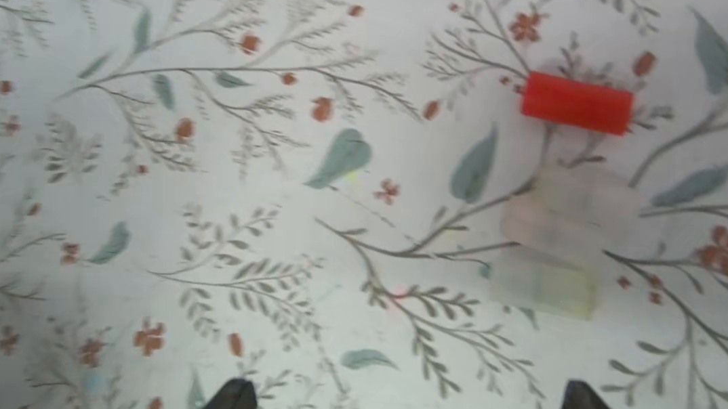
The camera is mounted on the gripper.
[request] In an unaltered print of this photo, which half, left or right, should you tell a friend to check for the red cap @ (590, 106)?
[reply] right
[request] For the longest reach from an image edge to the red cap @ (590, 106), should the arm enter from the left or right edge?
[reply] left
